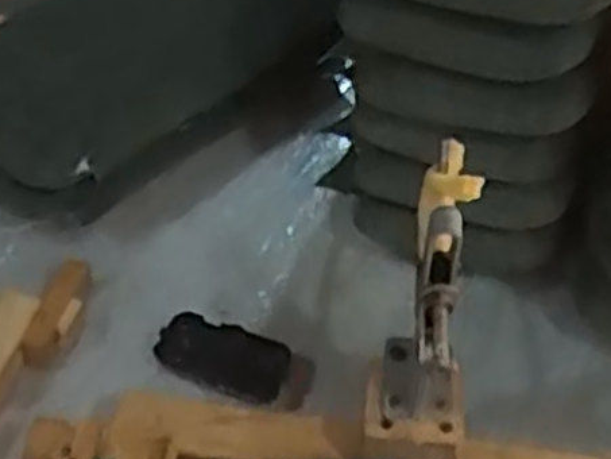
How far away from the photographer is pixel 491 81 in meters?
0.736

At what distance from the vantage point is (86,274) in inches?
32.80

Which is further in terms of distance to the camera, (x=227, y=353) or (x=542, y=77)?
(x=227, y=353)

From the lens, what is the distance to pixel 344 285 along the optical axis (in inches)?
35.46

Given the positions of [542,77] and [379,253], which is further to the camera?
[379,253]

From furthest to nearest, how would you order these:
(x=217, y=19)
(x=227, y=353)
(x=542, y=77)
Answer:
(x=217, y=19) → (x=227, y=353) → (x=542, y=77)

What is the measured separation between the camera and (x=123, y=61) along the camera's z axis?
923 mm

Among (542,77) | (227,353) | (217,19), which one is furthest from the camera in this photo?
(217,19)

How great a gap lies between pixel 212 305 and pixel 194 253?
49mm

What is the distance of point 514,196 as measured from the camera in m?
0.787

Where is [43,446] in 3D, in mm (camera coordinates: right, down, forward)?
(-181, 150, 706)

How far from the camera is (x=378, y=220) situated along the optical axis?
880mm

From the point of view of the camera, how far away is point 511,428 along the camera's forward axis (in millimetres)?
778

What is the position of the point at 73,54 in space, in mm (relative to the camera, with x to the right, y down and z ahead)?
(-218, -167, 919)

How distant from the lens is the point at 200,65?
2.961ft

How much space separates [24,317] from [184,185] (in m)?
0.225

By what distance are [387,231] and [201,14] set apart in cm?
26.8

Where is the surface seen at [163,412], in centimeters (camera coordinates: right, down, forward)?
(-10.2, 13.2, 72.4)

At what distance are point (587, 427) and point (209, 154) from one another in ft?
1.454

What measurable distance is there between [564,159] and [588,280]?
138 millimetres

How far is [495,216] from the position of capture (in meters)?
0.805

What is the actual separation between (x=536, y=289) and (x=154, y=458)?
37.2 cm
